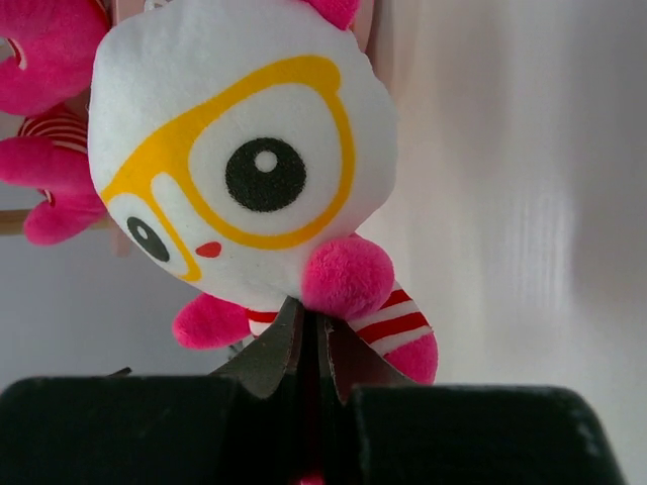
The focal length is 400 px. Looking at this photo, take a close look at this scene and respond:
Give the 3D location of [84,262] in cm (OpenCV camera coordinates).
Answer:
(-37.7, 2.6, 62.0)

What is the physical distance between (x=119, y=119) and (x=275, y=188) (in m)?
0.045

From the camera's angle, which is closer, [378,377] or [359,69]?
[378,377]

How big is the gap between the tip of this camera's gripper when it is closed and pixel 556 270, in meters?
0.149

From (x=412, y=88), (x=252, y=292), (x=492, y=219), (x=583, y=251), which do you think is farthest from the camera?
(x=412, y=88)

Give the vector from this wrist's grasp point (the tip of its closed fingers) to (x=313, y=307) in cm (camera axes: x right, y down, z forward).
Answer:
(0.1, -0.2, -3.0)

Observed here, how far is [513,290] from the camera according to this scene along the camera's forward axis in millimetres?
241

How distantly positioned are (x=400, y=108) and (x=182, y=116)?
237 millimetres

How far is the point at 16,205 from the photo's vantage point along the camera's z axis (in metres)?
0.569

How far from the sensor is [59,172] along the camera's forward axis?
1.007 ft

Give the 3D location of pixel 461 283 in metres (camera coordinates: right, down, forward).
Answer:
(0.096, 0.026, 0.276)

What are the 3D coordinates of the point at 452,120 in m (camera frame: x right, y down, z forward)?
(0.087, -0.084, 0.266)

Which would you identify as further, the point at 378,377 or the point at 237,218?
the point at 237,218

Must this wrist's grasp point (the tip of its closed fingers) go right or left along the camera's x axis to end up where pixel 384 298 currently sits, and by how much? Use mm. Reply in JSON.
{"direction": "right", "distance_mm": 22}

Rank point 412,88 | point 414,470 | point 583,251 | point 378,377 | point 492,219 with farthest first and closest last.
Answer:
point 412,88 > point 492,219 > point 583,251 > point 378,377 > point 414,470

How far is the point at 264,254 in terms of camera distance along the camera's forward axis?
0.122 m

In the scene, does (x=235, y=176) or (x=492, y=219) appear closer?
(x=235, y=176)

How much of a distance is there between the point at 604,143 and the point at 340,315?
165 mm

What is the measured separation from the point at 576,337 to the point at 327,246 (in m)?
0.171

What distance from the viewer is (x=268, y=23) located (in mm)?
102

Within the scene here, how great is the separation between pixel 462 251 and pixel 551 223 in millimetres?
65

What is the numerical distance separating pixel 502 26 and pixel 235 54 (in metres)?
0.195

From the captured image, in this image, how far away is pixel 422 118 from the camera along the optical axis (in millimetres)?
290

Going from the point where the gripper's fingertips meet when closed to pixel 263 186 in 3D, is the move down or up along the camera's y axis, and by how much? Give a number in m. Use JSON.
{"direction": "up", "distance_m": 0.037}

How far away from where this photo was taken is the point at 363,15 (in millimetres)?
300

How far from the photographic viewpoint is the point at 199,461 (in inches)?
1.18

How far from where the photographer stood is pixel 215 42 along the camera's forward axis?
10.2 cm
